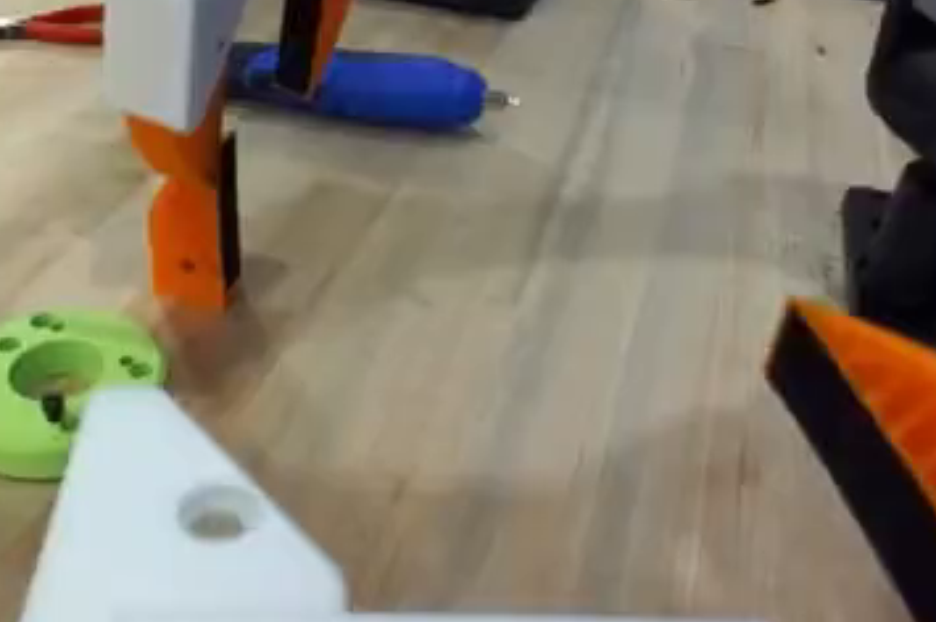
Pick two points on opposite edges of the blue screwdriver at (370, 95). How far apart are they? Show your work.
Physical size ≈ 4.3 cm
Edges: (368, 123), (374, 54)
Size in pixels = √((374 − 368)² + (123 − 54)²) = 69 px
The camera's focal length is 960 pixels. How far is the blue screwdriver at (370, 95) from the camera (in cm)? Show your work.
Depth = focal length × physical size ÷ size in pixels = 960 × 4.3 ÷ 69 = 59.8 cm
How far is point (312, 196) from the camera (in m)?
0.553
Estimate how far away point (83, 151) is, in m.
0.591
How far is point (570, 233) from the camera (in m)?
0.528
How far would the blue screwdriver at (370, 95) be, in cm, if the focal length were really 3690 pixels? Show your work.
Depth = focal length × physical size ÷ size in pixels = 3690 × 4.3 ÷ 69 = 230.0 cm
